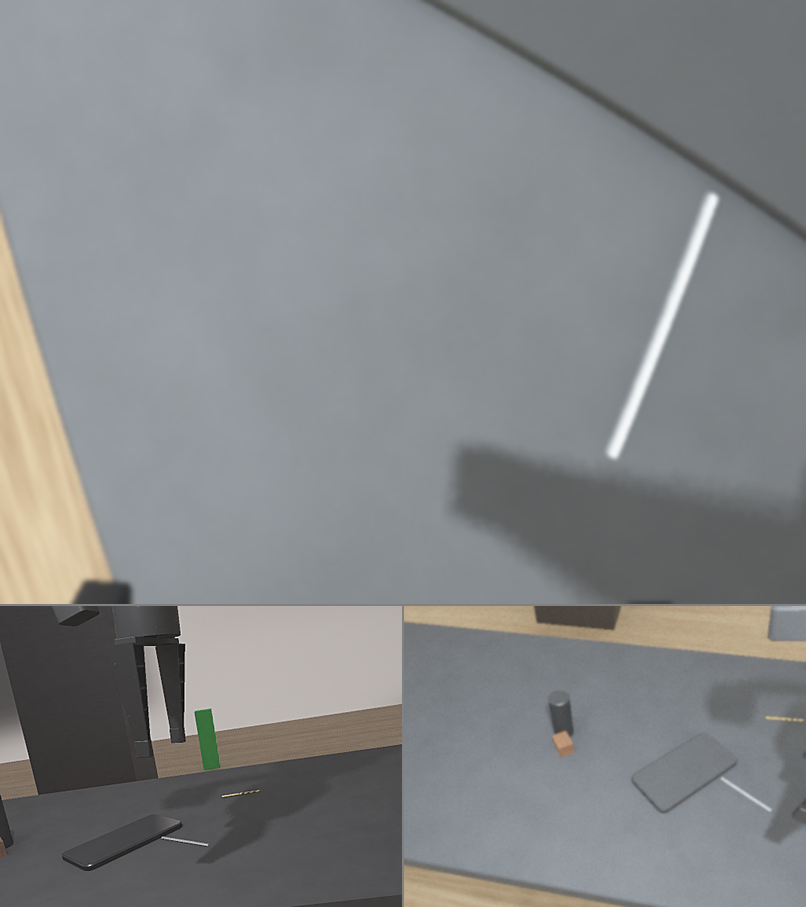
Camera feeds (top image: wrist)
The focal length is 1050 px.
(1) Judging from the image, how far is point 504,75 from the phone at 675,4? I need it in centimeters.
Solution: Around 5.2 centimeters.
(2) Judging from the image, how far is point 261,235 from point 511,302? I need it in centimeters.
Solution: Around 7.2 centimeters.
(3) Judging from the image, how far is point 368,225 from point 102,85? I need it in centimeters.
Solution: Around 8.5 centimeters.
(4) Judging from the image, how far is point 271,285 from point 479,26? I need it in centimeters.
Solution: Around 9.1 centimeters.
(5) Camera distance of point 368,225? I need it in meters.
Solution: Around 0.290 meters.
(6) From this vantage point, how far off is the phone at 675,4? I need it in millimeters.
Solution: Around 274 millimeters.
